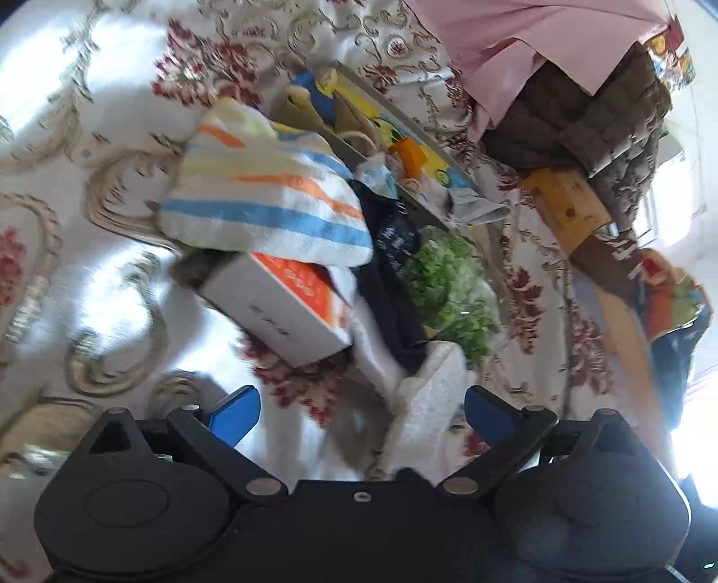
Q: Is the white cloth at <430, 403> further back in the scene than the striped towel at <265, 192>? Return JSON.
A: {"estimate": true}
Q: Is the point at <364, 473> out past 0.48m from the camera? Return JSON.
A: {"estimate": false}
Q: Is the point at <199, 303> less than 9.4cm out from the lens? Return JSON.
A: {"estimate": false}
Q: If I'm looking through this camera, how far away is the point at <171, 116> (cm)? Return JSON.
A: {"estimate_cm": 18.9}
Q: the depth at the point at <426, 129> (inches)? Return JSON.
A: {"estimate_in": 22.8}
